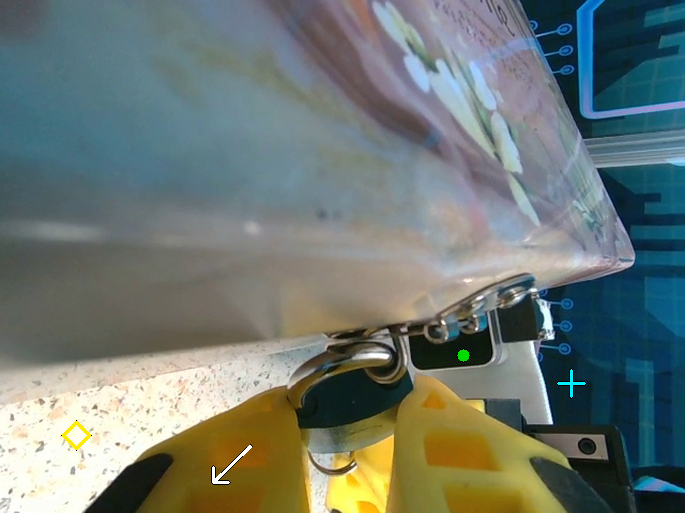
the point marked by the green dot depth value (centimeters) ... 18.6
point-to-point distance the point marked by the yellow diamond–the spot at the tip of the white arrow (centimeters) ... 13.4
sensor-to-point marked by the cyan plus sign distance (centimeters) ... 63.6
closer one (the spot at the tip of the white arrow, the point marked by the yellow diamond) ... spot at the tip of the white arrow
